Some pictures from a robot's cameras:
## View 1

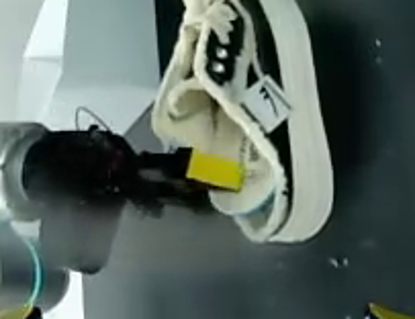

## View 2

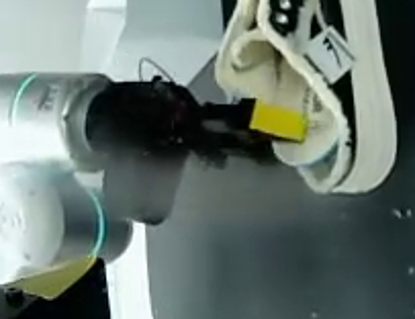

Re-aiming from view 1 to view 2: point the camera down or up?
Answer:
down
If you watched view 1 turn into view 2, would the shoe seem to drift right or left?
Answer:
right
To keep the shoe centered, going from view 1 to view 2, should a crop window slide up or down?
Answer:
up
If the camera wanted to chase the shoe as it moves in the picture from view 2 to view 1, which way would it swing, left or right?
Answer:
left
